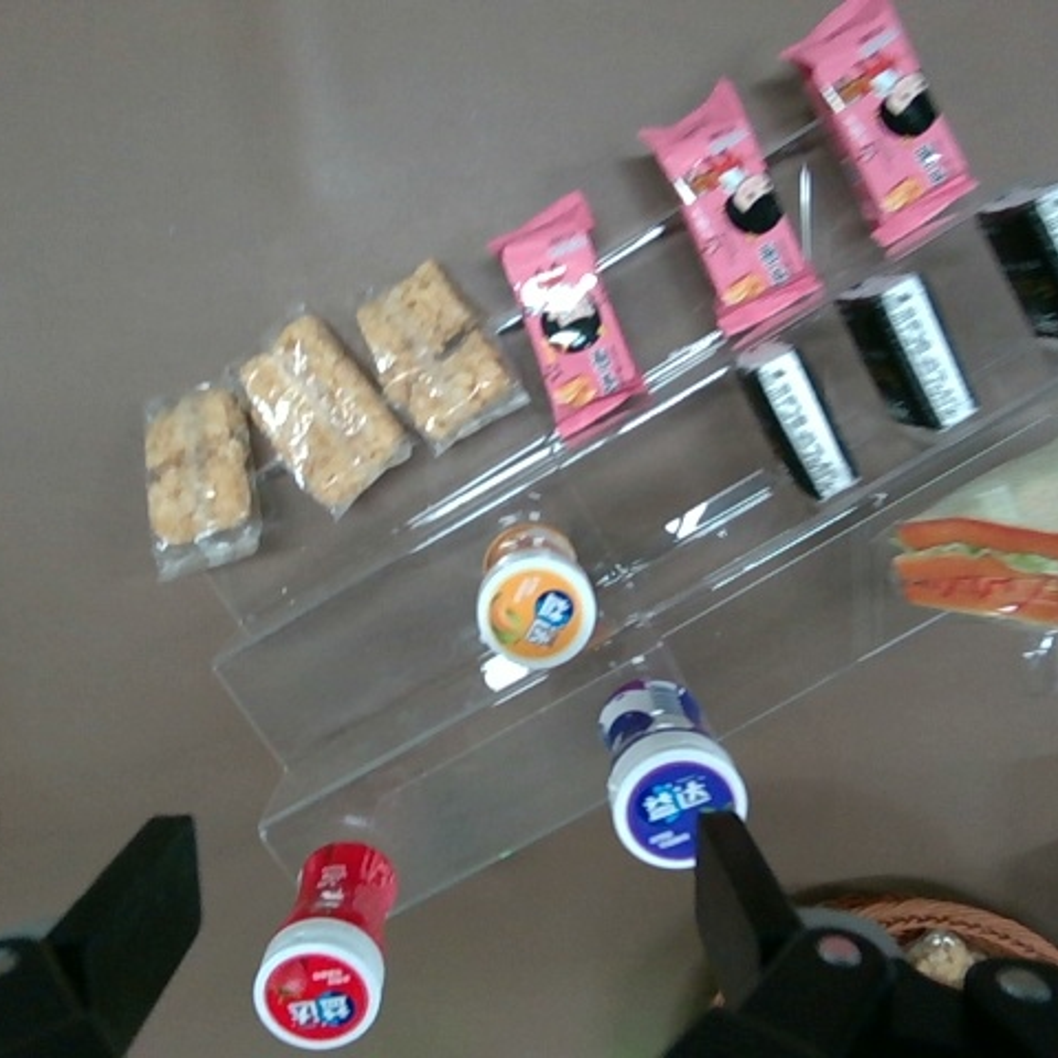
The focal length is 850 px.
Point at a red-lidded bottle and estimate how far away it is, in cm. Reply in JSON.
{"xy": [322, 973], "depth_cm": 36.3}
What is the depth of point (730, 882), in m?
0.11
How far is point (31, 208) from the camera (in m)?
0.52
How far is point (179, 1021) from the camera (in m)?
0.64
